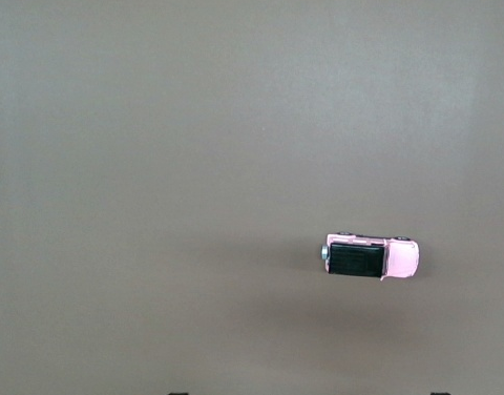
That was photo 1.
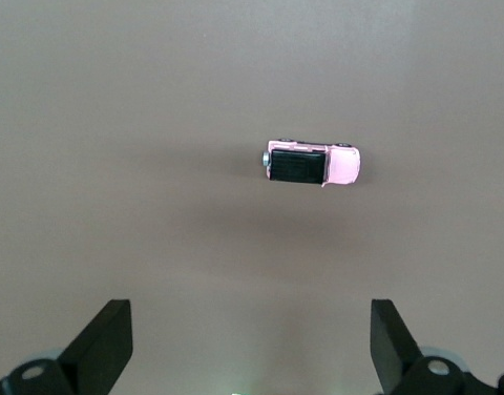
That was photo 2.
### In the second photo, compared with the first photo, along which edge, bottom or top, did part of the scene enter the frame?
Bottom.

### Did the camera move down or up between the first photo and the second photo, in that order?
Down.

